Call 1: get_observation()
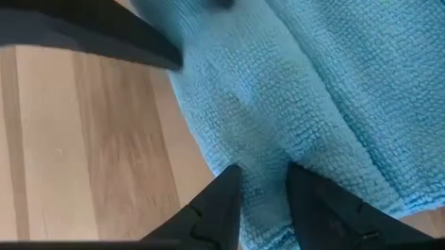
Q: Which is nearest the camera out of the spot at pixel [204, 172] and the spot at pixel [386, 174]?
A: spot at pixel [386, 174]
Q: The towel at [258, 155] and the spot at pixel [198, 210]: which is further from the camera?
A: towel at [258, 155]
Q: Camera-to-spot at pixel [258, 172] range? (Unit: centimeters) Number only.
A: 10.8
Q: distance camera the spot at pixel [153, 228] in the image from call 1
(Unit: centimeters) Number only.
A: 11.9
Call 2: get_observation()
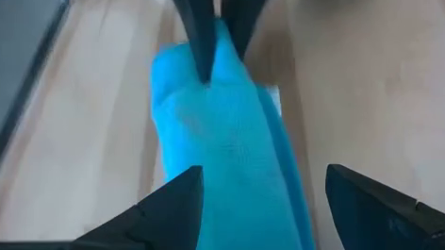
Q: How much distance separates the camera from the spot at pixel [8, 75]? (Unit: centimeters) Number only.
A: 31.6
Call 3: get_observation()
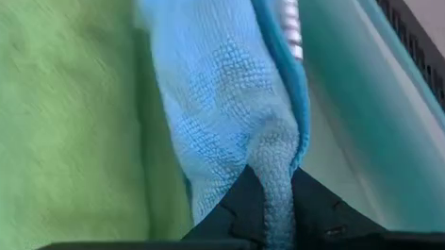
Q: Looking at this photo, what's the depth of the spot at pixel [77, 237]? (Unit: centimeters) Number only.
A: 11.2
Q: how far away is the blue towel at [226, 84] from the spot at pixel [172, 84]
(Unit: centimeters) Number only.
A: 2.6
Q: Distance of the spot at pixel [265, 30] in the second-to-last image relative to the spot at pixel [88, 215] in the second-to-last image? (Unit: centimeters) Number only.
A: 16.4
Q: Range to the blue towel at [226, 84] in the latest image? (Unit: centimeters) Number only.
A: 10.8
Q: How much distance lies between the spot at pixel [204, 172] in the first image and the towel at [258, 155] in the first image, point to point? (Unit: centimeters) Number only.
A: 2.2
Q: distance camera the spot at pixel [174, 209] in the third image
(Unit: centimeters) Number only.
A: 13.5
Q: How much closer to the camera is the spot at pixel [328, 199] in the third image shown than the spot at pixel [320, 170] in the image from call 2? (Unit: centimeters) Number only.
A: 7.2
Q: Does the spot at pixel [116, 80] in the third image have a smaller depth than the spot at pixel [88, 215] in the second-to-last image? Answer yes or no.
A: Yes.
